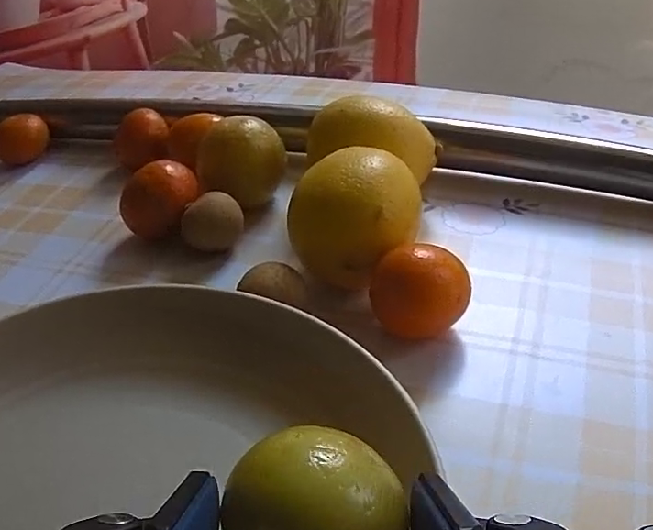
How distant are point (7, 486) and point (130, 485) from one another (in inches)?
1.75

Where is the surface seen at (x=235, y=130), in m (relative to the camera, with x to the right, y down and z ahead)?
(-0.045, -0.067, 0.335)

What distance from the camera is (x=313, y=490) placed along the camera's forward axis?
0.403ft

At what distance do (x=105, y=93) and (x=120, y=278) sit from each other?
0.913ft

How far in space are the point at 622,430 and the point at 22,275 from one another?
0.276 m

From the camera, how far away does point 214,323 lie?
0.798 ft

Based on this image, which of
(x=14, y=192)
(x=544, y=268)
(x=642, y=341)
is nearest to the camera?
(x=642, y=341)

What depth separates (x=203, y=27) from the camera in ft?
3.432

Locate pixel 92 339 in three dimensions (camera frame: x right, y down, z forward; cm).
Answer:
(-8.8, 2.7, 24.5)

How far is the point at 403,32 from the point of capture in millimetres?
1210

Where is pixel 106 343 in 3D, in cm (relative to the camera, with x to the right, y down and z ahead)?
(-8.2, 2.8, 24.6)

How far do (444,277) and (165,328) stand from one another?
0.104 metres

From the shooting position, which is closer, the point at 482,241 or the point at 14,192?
the point at 482,241

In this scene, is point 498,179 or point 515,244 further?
point 498,179

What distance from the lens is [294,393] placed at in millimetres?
225

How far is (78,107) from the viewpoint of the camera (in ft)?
1.412

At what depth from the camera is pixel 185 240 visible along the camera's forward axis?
0.329 meters

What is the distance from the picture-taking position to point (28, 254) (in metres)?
0.331

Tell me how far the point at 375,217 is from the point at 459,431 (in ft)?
0.288

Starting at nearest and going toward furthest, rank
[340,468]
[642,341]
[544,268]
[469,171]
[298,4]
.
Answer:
[340,468] < [642,341] < [544,268] < [469,171] < [298,4]

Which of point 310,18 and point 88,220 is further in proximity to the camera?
point 310,18

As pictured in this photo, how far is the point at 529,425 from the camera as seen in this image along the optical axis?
0.223 metres

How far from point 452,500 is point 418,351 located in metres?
0.142
